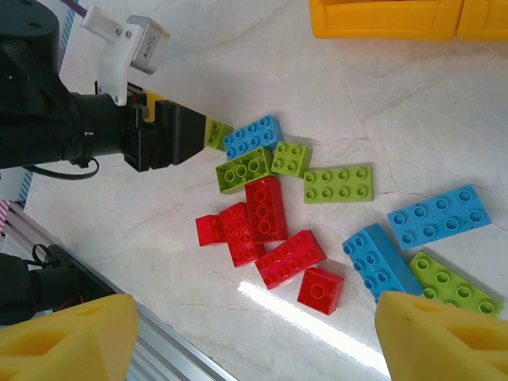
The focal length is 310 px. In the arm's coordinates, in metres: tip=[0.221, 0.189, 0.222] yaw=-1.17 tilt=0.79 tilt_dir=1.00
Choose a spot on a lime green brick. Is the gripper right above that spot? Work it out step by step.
Lime green brick: pixel (249, 167)
Where the gripper would land: (370, 267)
Gap right in the picture ≈ -0.116 m
Gap up in the picture ≈ 0.101 m
Picture right, in the arm's axes = (cos(yaw), sin(yaw)) = (cos(-1.17), sin(-1.17)) = (0.390, -0.921)
Picture up, in the arm's axes = (-sin(yaw), cos(yaw)) = (0.921, 0.390)
Move = gap right × picture right + gap up × picture up = -0.116 × (0.390, -0.921) + 0.101 × (0.921, 0.390) = (0.048, 0.146) m
New position = tip + move = (0.221, 0.189) + (0.048, 0.146) = (0.269, 0.335) m
Distance to move = √(0.048² + 0.146²) = 0.154 m
Lined up (within 0.02 m)? 0.154 ≥ 0.02, so no
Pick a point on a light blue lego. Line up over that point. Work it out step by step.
Light blue lego: pixel (263, 132)
Where the gripper would land: (370, 267)
Gap right in the picture ≈ -0.098 m
Gap up in the picture ≈ 0.135 m
Picture right, in the arm's axes = (cos(yaw), sin(yaw)) = (cos(-1.17), sin(-1.17)) = (0.390, -0.921)
Picture up, in the arm's axes = (-sin(yaw), cos(yaw)) = (0.921, 0.390)
Move = gap right × picture right + gap up × picture up = -0.098 × (0.390, -0.921) + 0.135 × (0.921, 0.390) = (0.086, 0.143) m
New position = tip + move = (0.221, 0.189) + (0.086, 0.143) = (0.307, 0.332) m
Distance to move = √(0.086² + 0.143²) = 0.167 m
Already lined up (within 0.02 m)? 0.167 ≥ 0.02, so no
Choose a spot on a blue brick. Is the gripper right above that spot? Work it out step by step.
Blue brick: pixel (456, 212)
Where the gripper would land: (370, 267)
Gap right in the picture ≈ 0.063 m
Gap up in the picture ≈ 0.042 m
Picture right, in the arm's axes = (cos(yaw), sin(yaw)) = (cos(-1.17), sin(-1.17)) = (0.390, -0.921)
Picture up, in the arm's axes = (-sin(yaw), cos(yaw)) = (0.921, 0.390)
Move = gap right × picture right + gap up × picture up = 0.063 × (0.390, -0.921) + 0.042 × (0.921, 0.390) = (0.063, -0.042) m
New position = tip + move = (0.221, 0.189) + (0.063, -0.042) = (0.284, 0.147) m
Distance to move = √(0.063² + (-0.042)²) = 0.076 m
Lined up (within 0.02 m)? 0.076 ≥ 0.02, so no
